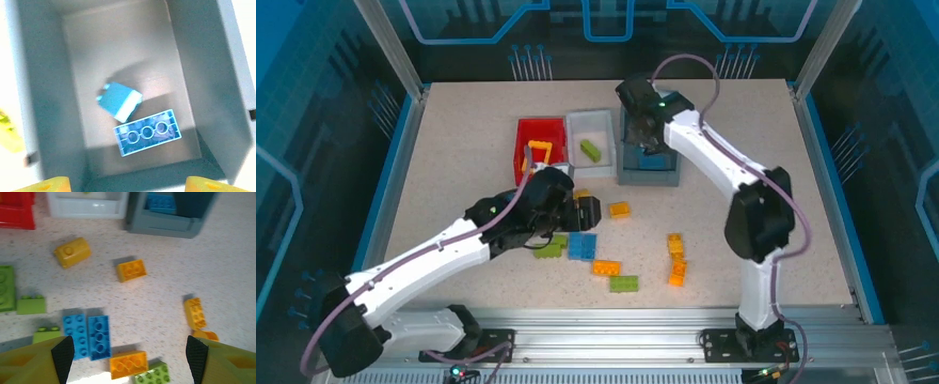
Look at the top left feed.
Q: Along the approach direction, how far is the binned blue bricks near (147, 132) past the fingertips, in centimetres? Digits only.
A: 11.6
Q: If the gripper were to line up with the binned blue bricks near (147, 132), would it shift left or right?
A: right
